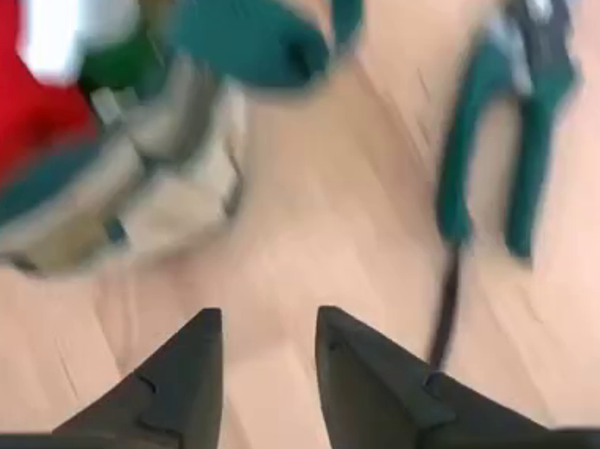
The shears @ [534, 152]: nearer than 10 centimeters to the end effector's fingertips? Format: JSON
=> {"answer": false}
